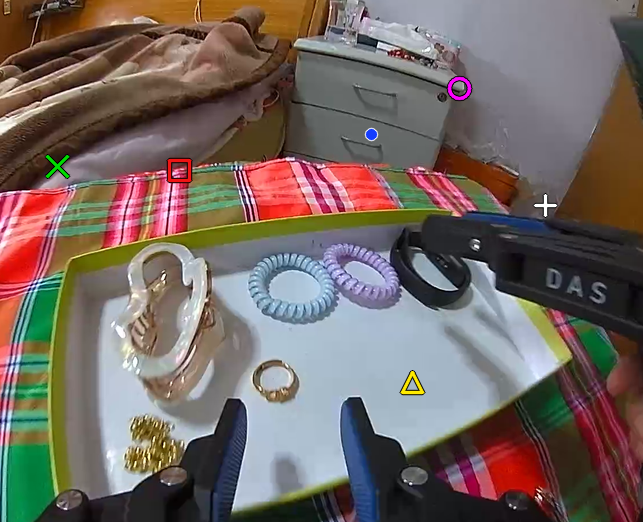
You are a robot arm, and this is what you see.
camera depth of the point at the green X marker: 34.8 cm
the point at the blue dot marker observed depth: 84.3 cm
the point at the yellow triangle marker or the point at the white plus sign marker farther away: the point at the white plus sign marker
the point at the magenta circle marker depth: 71.5 cm
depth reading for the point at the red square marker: 30.7 cm
